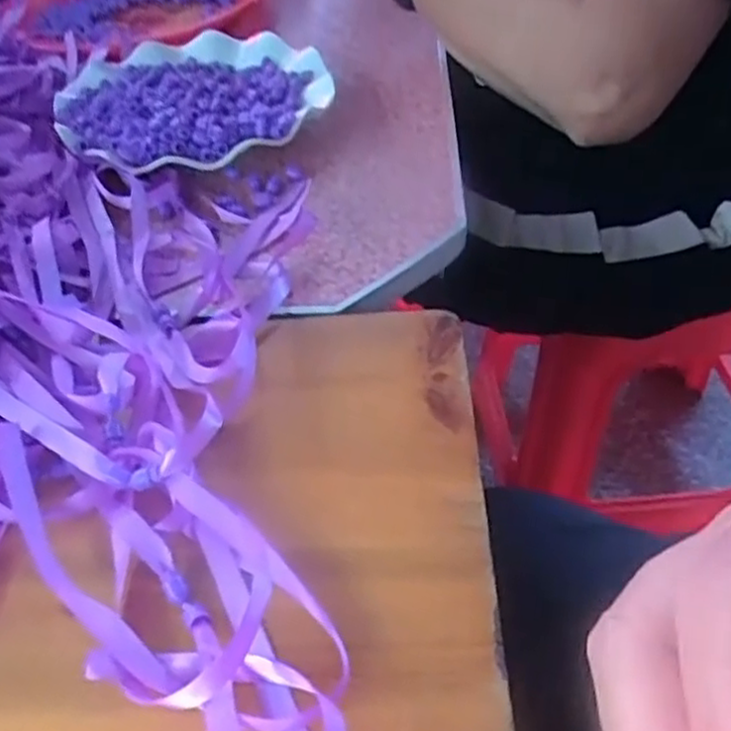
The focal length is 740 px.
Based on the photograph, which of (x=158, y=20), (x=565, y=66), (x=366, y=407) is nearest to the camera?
(x=366, y=407)

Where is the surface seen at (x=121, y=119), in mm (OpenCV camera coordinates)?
(-155, -156, 471)

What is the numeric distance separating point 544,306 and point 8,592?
550 millimetres

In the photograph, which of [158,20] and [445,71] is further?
[158,20]

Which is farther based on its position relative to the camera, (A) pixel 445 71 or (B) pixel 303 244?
(A) pixel 445 71

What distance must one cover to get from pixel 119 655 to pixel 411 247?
0.25 meters

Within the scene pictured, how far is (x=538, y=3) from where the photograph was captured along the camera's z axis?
45.8cm

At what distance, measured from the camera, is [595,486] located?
1.21m

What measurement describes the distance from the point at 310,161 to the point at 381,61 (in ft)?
0.46

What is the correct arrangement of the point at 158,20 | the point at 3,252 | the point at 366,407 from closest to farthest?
the point at 366,407
the point at 3,252
the point at 158,20

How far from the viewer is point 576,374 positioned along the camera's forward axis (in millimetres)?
826

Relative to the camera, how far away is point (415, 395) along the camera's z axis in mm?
328

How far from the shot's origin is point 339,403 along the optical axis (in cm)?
32.7

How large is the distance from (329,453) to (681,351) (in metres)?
0.63

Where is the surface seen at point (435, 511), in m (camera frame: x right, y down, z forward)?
(0.027, 0.056, 0.284)

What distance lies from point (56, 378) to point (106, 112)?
23.1 cm

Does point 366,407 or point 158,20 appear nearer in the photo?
point 366,407

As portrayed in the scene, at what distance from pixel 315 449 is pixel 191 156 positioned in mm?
232

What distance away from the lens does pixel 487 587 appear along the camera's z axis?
0.27 meters

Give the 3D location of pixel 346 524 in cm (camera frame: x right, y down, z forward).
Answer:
(-0.7, 6.1, 28.4)

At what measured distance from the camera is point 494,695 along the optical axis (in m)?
0.24

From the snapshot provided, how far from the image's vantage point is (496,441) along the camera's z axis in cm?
110.3

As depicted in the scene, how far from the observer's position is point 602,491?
3.968 ft
